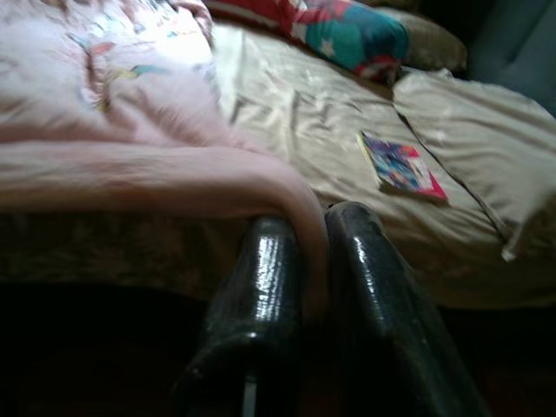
So is the small colourful book at pixel column 401, row 167 further from the camera than 100 cm, would you say? (Y/N)
=> N
What's the distance to pixel column 320, row 155 from the camera position, in centimeters?
=> 71.1
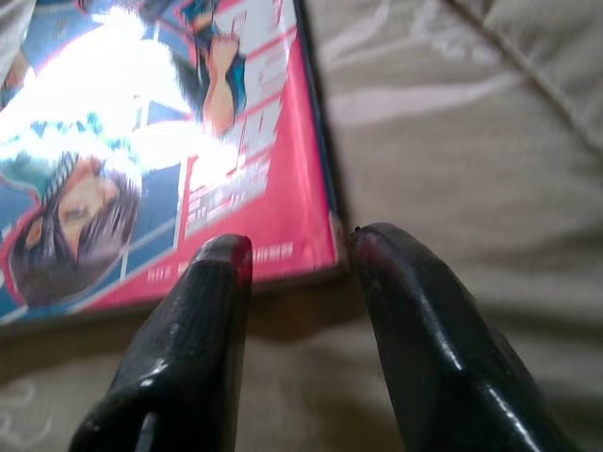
So is the book at pixel column 141, row 141 further from the camera than 9 cm, would you say? (Y/N)
=> Y
What's the distance to pixel column 333, row 96 from the camera position, in centimeters?
=> 13.9
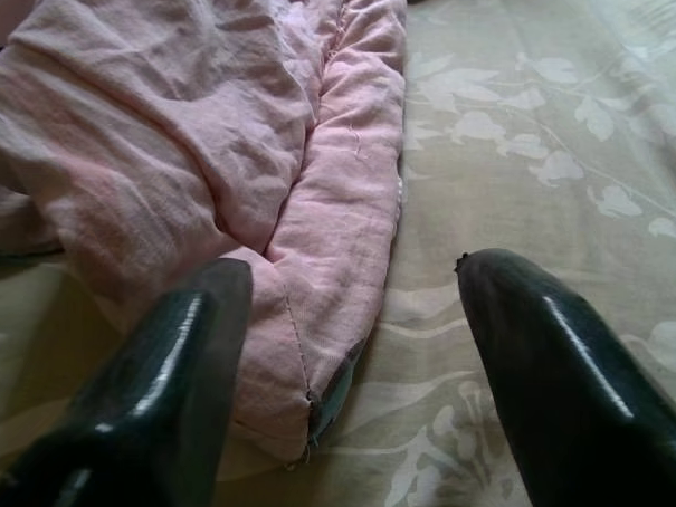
So is the beige leaf-patterned sheet at pixel column 523, row 125 further from the camera than 50 cm, would you say? (Y/N)
=> N
What's the distance to pixel column 251, row 20 from the camera position, in centimeters?
=> 18.3
